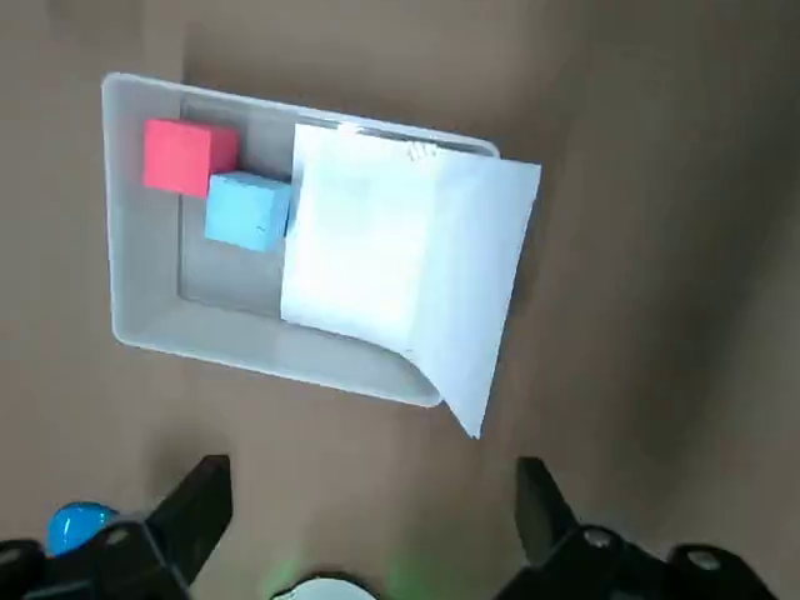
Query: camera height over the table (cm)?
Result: 49.3
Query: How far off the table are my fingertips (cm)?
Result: 36.5
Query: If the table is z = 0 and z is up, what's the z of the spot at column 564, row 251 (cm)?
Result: 0.0
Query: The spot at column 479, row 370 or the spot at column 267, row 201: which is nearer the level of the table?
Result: spot at column 267, row 201
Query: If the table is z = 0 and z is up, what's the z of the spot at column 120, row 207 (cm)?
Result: 8.6
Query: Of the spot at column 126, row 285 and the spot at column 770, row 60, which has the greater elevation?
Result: spot at column 126, row 285
